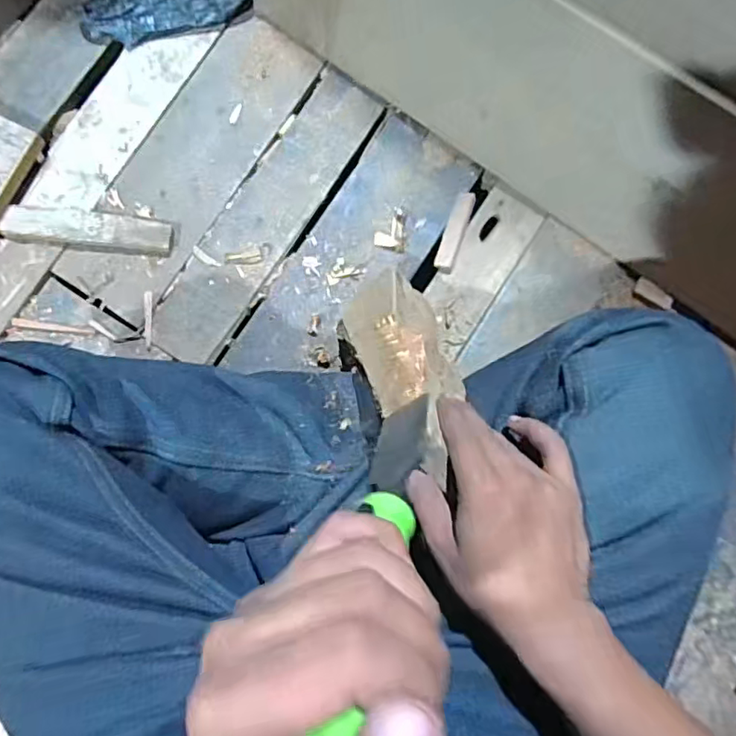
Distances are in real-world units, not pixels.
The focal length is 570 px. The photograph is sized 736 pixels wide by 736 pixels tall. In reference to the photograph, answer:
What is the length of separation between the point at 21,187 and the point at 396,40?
45.4cm

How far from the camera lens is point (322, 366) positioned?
63.9 centimetres

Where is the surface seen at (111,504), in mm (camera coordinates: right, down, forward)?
(-179, 95, 388)

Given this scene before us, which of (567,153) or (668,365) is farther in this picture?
(567,153)

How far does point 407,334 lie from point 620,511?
200mm

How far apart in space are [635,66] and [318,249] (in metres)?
0.34

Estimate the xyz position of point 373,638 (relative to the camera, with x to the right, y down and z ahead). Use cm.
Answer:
(0.1, 7.5, 16.5)

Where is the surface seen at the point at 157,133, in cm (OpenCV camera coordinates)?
(-25.2, -28.0, 65.0)

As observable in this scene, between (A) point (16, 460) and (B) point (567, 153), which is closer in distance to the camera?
(A) point (16, 460)

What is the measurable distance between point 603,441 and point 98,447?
1.121ft

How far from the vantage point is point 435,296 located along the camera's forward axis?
658 millimetres

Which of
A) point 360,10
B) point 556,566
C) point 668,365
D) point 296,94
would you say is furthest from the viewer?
point 296,94

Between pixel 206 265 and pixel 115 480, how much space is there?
31.2cm

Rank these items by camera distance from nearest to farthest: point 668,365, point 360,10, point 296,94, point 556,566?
point 556,566, point 668,365, point 360,10, point 296,94

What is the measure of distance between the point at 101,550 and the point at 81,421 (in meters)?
0.09

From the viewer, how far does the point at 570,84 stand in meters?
0.55

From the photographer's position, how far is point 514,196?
0.68 meters

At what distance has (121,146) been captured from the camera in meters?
0.64

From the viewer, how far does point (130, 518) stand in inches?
15.50

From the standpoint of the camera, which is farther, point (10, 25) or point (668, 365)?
point (10, 25)

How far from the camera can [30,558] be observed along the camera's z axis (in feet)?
1.20

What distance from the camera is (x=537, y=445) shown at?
1.263 feet

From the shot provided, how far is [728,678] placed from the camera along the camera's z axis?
2.049 feet
